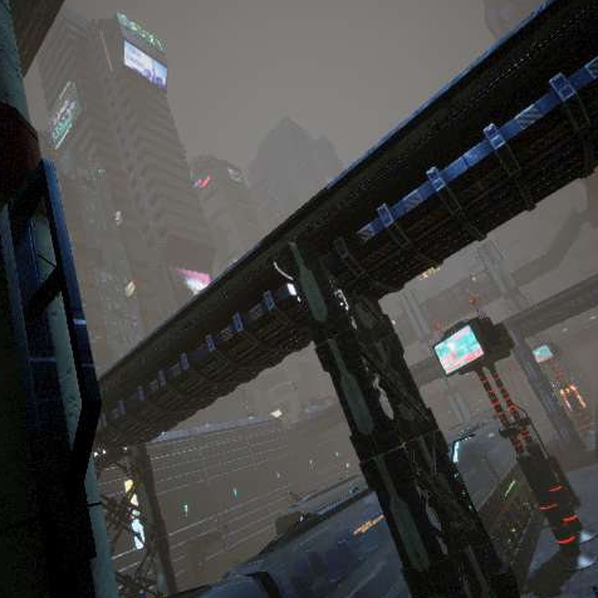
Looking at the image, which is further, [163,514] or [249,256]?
[163,514]

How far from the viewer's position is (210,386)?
46.6ft

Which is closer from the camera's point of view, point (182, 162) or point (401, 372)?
point (401, 372)

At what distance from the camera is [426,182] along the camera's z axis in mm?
8991

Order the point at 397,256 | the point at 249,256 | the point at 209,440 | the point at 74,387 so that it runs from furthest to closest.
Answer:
the point at 209,440
the point at 249,256
the point at 397,256
the point at 74,387

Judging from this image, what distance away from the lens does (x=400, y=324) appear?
66.4 metres

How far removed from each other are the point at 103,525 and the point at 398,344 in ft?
32.2

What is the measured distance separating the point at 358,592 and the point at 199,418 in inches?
1772

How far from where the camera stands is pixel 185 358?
13256 mm

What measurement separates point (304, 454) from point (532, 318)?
28.8 metres

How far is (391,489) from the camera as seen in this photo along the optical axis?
862cm

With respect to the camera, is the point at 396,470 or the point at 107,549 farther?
the point at 396,470

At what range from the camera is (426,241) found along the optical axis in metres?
9.57

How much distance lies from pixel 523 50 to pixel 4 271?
9.42 m

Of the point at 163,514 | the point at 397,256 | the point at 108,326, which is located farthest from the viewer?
the point at 108,326

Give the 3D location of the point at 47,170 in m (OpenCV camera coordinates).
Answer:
(-1.73, -0.88, 3.01)

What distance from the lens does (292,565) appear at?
18.8 m

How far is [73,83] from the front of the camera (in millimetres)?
76998

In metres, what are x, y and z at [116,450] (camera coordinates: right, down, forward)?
(-8.01, 6.72, 17.90)

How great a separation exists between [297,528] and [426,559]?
385 centimetres

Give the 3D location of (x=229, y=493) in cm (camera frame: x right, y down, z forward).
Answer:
(-641, 1811, 3665)

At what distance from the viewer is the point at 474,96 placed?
866cm

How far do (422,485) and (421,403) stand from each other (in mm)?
2592
